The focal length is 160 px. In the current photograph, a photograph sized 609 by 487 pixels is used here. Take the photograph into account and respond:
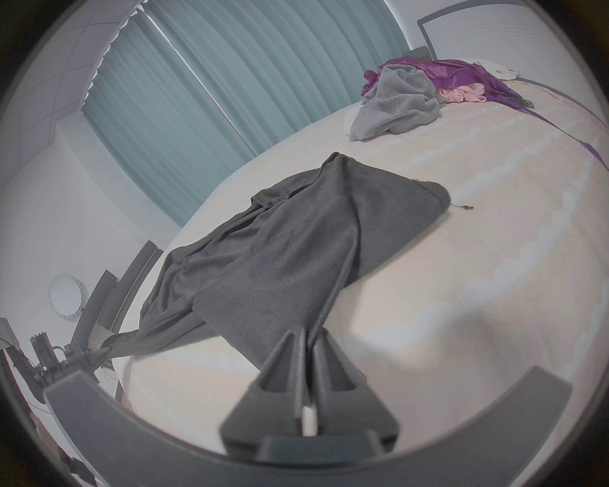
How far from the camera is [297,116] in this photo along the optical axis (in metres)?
1.170

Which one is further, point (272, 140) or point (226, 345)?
point (272, 140)

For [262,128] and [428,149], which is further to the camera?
[262,128]

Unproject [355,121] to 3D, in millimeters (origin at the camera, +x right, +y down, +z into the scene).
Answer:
(104, -246, 277)

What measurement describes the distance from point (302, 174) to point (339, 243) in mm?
157

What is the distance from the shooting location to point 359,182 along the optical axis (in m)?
0.141

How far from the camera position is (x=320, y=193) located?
0.149 meters

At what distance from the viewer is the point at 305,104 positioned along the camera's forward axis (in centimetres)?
110.2

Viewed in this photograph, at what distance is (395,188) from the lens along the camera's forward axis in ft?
0.385

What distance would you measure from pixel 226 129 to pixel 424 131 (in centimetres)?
161.2

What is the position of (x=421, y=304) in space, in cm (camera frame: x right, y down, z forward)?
(6.7, 3.5, 7.9)

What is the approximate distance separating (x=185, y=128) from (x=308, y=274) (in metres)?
1.936

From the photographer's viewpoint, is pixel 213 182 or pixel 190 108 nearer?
pixel 190 108

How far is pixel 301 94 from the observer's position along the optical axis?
1.046 m

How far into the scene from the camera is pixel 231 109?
3.609ft

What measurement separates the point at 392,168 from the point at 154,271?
2.902ft

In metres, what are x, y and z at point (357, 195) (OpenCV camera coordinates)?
(0.046, -0.041, 0.134)

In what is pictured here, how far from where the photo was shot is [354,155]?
244 mm

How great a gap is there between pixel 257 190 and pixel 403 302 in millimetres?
399

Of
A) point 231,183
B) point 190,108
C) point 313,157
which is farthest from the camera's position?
point 190,108

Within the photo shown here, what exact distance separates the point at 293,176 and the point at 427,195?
185mm

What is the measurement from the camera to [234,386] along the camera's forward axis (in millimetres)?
97

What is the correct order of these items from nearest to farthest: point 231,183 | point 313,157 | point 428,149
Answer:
point 428,149, point 313,157, point 231,183
